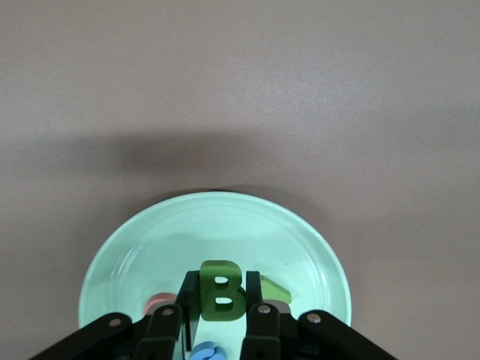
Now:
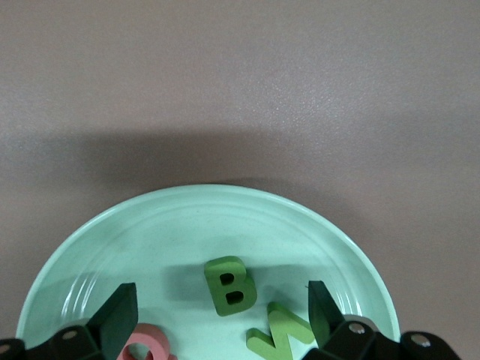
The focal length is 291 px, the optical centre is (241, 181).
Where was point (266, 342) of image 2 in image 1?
hidden
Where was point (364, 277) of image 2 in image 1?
[329, 258]
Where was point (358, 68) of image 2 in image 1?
[323, 100]
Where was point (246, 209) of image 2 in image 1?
[240, 209]
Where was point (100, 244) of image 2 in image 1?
[130, 237]
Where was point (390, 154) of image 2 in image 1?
[350, 165]
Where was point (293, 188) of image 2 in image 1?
[276, 192]
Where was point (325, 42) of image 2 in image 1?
[298, 81]
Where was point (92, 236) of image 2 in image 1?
[125, 231]
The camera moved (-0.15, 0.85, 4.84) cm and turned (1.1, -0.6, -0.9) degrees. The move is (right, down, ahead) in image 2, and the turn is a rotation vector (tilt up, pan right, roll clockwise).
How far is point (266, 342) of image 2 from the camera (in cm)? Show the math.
Match in image 1: hidden, so can't triangulate
Depth by eye ≈ 16.6 cm
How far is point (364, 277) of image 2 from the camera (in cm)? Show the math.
Match in image 1: (329, 258)
Lens distortion: small
Without the rotation = (329, 258) rotated by (-1.1, 0.6, 0.9) degrees = (332, 266)
Shift in x = 332 − 364 = -32 px
Pixels from centre = 332 − 241 = 91 px
Depth = (focal length × move right − pixels from centre × move ahead) / shift = (291 × (-0.15) − 91 × 4.84) / (-32) = (-43.65 − 440.44) / (-32) = -484.09 / (-32) = 15.1 cm
